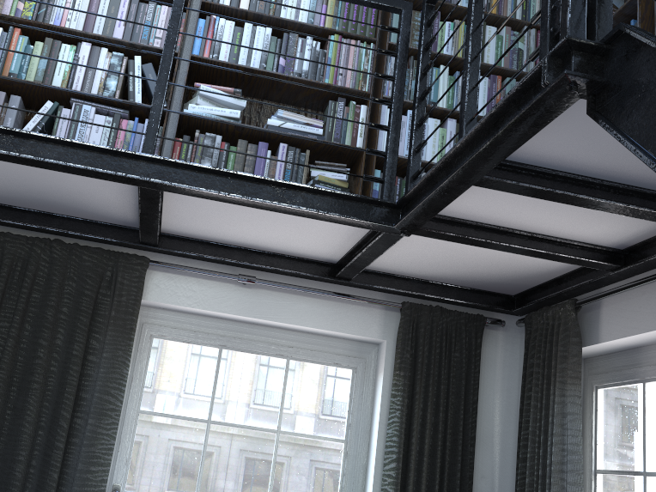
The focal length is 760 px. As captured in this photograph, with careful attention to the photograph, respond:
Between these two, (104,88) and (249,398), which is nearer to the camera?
(104,88)

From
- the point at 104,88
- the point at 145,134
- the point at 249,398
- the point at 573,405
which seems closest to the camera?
the point at 145,134

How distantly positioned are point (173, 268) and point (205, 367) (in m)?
0.49

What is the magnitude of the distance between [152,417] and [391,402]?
1066 mm

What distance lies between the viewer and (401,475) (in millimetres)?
3339

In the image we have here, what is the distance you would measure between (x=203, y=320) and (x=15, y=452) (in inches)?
38.4

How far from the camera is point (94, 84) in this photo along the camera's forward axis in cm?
327

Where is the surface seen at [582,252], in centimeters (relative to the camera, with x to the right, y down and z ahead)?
(93, 2, 283)

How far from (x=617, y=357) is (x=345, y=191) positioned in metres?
1.33

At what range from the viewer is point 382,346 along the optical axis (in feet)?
11.8

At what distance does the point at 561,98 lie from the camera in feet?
5.53

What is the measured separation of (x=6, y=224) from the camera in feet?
10.6

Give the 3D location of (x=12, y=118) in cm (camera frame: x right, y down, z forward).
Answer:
(-133, -53, 314)

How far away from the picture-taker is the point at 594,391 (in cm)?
324

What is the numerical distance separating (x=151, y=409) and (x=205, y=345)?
0.37 meters

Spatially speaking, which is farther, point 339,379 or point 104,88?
point 339,379

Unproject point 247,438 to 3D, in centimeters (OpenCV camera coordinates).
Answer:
(-36, 87, 343)

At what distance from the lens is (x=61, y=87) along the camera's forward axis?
322cm

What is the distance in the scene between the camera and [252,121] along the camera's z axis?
12.0 feet

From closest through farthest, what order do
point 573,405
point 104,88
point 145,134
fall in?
point 145,134
point 573,405
point 104,88

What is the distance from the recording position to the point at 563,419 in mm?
3011

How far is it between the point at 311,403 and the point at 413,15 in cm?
193

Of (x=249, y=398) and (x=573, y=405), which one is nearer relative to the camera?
(x=573, y=405)
